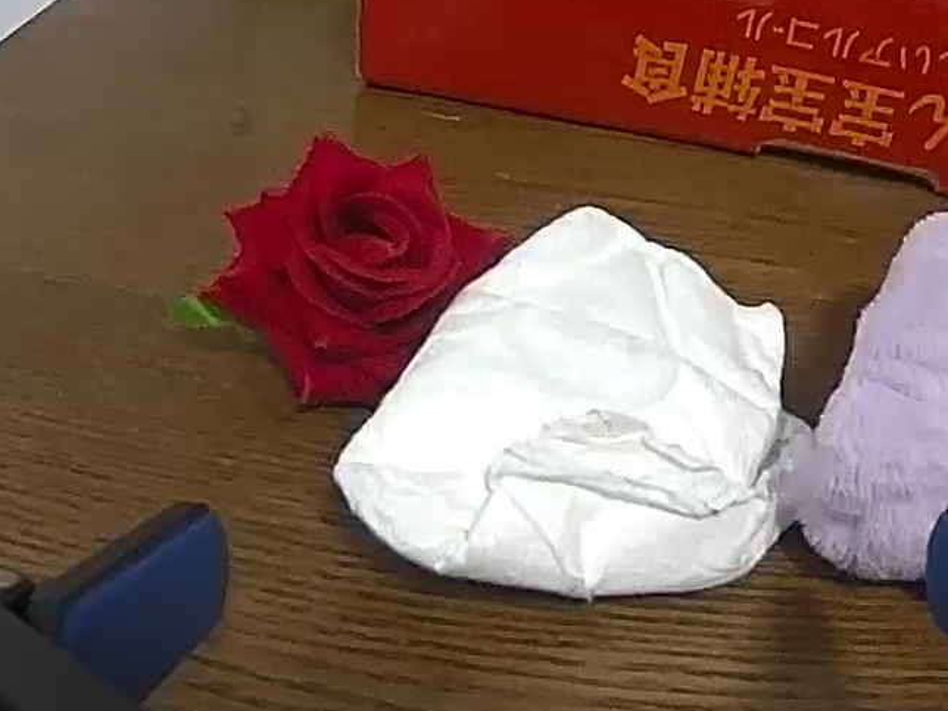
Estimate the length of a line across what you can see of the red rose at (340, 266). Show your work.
Actual size ≈ 4.7 cm
Edges: (270, 340), (430, 174)
Size in the image = √((430 - 270)² + (340 - 174)²) = 231 px
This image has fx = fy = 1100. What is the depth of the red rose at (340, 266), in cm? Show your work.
Depth = focal length · actual size / size in the image = 1100 · 4.7 / 231 = 22.4 cm
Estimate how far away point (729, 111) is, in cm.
33.7
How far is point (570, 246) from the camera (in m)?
0.243
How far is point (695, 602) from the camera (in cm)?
18.9
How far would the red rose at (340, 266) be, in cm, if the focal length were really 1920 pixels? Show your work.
Depth = focal length · actual size / size in the image = 1920 · 4.7 / 231 = 39.1 cm
